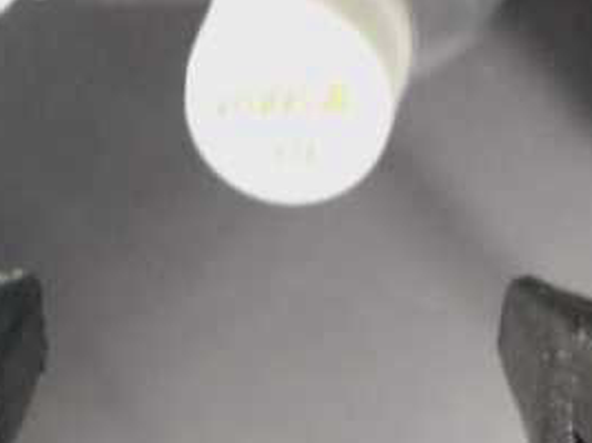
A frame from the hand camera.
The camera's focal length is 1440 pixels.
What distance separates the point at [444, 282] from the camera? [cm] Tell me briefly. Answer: That's 43.3 centimetres.
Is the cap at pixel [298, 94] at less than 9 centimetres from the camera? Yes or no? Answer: No
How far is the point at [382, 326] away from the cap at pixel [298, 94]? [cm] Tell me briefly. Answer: Just about 24.9 centimetres.
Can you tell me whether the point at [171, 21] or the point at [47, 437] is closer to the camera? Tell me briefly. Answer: The point at [171, 21] is in front.
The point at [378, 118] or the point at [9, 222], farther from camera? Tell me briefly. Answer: It would be the point at [9, 222].
